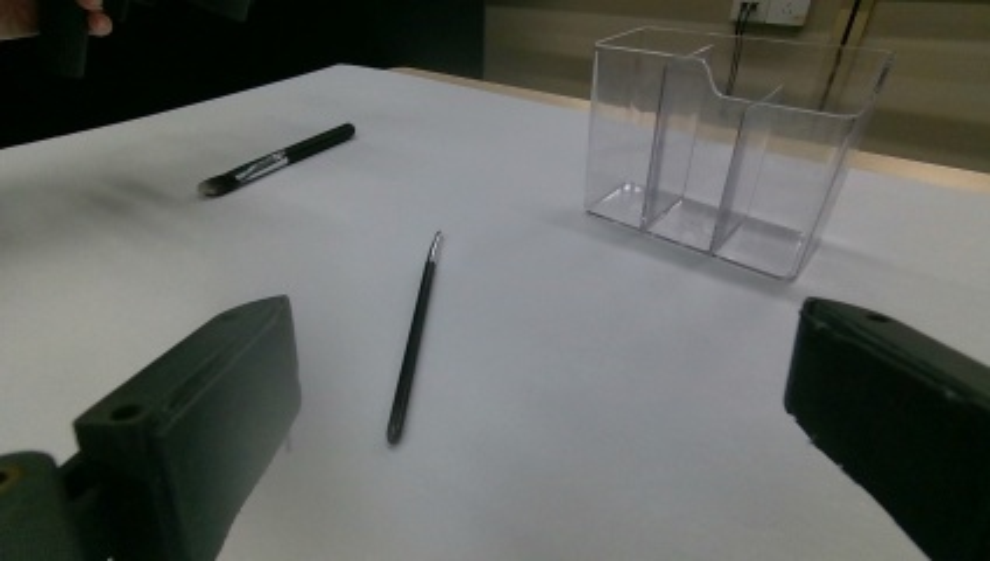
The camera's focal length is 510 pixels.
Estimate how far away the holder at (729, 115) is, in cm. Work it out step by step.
Real size ≈ 12.7 cm
Edges: (589, 140), (847, 166)
Apparent size = sqrt((847 - 589)^2 + (166 - 140)^2) = 259 px
Depth = focal length * real size / apparent size = 510 * 12.7 / 259 = 25.0 cm
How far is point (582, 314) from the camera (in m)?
0.243
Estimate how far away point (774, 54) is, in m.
0.264
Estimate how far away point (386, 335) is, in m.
0.236
